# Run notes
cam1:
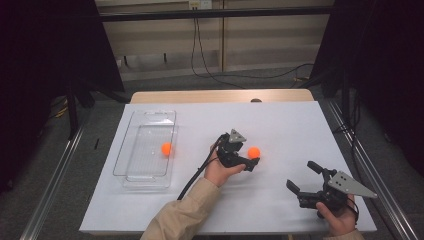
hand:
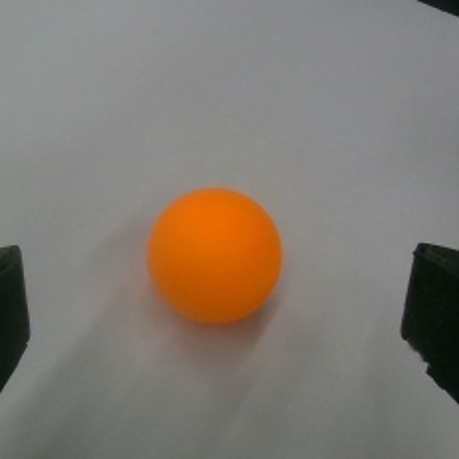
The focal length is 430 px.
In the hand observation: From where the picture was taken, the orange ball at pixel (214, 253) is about 4 inches away.
